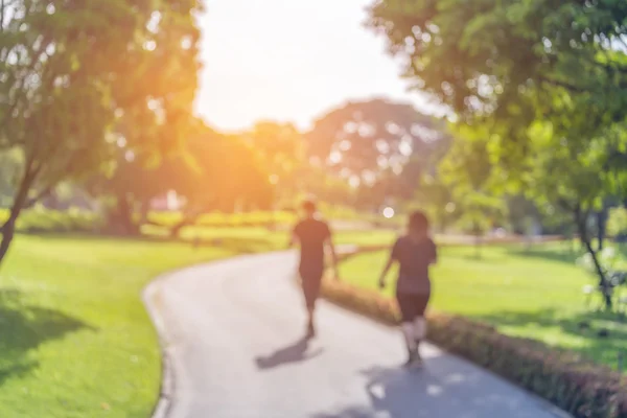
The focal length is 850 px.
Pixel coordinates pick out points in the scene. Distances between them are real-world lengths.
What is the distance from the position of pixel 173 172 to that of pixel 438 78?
4604cm

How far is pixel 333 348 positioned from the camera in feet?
42.4

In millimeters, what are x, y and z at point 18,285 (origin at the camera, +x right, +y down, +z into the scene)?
(-5473, 1424, 15680)

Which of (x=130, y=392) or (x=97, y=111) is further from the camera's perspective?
(x=97, y=111)

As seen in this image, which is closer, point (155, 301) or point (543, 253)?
point (155, 301)

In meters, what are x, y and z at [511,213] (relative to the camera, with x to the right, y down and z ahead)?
(15.99, 0.38, 68.31)

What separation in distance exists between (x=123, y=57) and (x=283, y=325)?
569 centimetres

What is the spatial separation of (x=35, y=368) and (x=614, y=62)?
328 inches

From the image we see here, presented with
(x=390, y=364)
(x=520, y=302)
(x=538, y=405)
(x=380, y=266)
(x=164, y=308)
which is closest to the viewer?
(x=538, y=405)

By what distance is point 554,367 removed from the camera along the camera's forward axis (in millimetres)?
9352

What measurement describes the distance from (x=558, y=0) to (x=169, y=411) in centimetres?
656

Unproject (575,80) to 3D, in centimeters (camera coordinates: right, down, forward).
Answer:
(331, -162, 1070)

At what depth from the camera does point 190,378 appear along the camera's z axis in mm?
10531

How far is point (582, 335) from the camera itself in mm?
16469

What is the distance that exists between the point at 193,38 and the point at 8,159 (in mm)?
42358

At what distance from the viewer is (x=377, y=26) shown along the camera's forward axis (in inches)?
533

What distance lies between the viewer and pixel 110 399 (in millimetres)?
8414

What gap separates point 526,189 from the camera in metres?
21.6

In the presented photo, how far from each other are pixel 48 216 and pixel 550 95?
4699 cm

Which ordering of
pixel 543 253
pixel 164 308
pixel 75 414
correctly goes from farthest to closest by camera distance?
pixel 543 253
pixel 164 308
pixel 75 414

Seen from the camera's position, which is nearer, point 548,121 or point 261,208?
point 548,121

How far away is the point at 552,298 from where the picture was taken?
2700 cm

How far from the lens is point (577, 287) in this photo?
32438 millimetres
